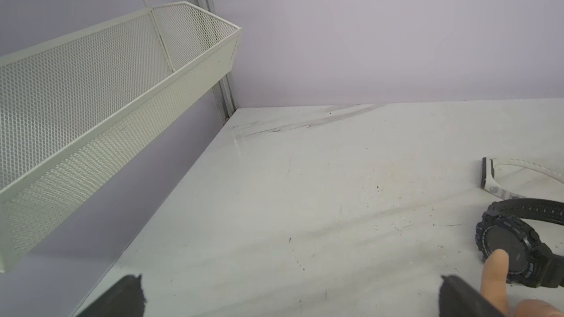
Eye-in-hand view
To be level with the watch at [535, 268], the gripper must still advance 4.2 in.
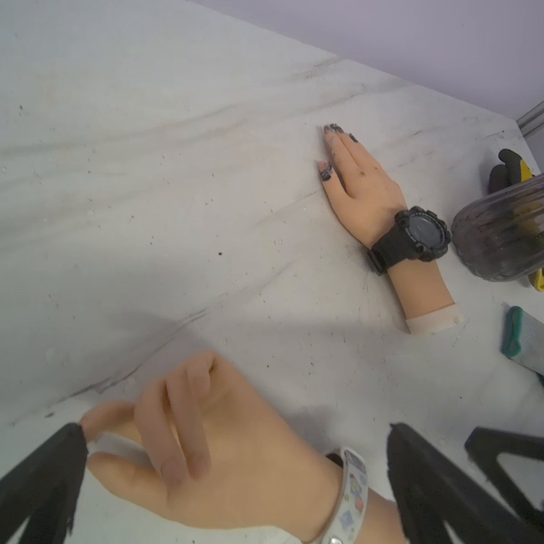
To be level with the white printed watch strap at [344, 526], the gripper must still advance 1.4 in.
